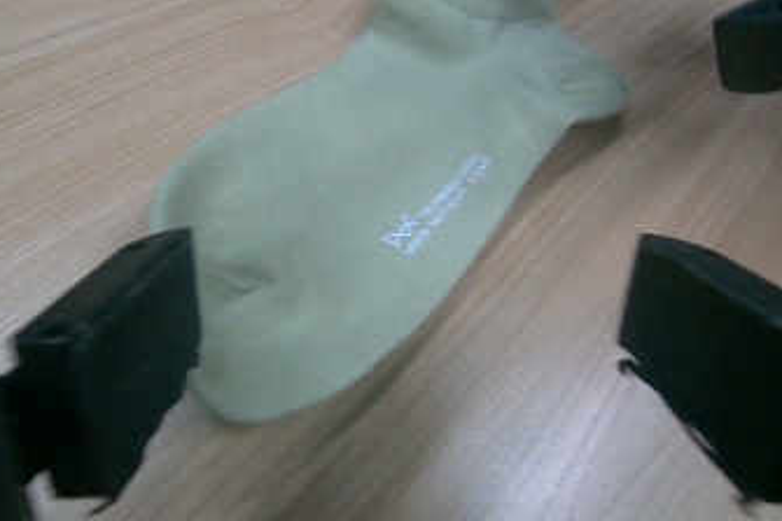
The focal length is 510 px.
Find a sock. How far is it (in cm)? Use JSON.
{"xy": [341, 195], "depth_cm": 15.1}
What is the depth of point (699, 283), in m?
0.07
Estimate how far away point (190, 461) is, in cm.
11.9
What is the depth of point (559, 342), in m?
0.15
